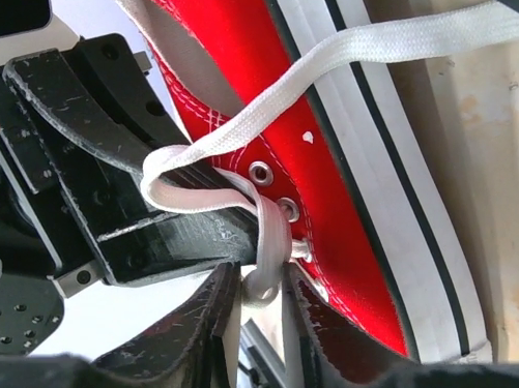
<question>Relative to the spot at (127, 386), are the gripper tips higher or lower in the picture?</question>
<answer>Higher.</answer>
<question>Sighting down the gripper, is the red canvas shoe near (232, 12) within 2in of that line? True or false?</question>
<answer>False.</answer>
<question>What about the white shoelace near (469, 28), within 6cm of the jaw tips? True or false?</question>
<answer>False.</answer>
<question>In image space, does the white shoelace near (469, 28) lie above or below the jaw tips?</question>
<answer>Above.</answer>
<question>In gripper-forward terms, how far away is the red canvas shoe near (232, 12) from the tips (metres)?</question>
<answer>0.040m.</answer>
